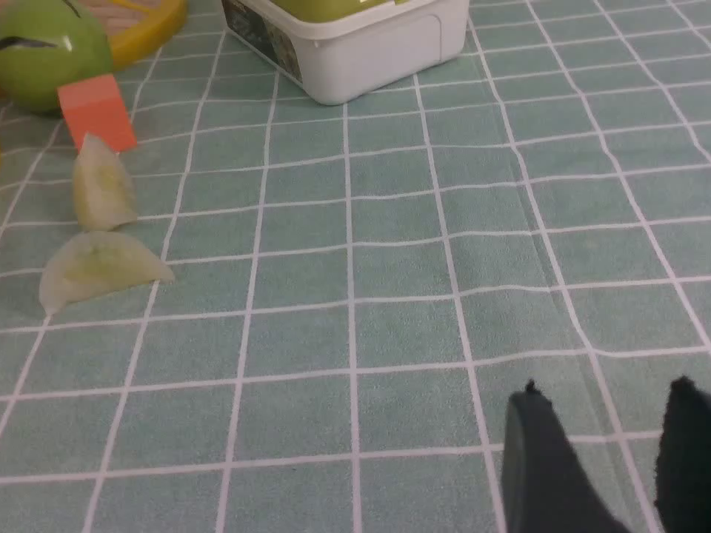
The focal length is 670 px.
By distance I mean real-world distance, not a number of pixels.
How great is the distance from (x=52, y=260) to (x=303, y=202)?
0.13 metres

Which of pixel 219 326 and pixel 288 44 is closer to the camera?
pixel 219 326

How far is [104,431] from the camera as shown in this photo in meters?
0.27

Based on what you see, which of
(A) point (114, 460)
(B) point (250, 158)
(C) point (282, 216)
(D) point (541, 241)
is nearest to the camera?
(A) point (114, 460)

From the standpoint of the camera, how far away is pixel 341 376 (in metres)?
0.28

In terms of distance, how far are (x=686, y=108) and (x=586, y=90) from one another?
58 millimetres

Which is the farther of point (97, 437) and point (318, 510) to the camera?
point (97, 437)

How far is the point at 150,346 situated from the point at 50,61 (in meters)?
0.23

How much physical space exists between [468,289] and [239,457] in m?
0.13

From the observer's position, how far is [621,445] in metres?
0.24

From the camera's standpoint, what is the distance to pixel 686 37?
0.47 m

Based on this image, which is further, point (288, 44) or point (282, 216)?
point (288, 44)

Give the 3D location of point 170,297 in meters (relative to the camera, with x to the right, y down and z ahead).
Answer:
(-0.089, 0.015, 0.322)

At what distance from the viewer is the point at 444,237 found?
0.34 m

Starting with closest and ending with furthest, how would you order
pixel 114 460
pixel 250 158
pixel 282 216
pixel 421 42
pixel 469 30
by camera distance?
pixel 114 460 < pixel 282 216 < pixel 250 158 < pixel 421 42 < pixel 469 30

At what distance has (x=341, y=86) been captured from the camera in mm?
430

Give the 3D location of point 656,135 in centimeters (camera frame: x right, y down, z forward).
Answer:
(16.9, -7.4, 38.6)

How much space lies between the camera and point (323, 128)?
0.42m

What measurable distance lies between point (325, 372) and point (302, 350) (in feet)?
0.06

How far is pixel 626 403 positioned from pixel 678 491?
0.530 feet

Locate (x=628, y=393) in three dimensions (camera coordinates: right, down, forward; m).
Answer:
(0.104, 0.049, 0.260)

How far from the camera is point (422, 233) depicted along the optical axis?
1.118ft

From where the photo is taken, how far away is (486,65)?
0.46 m
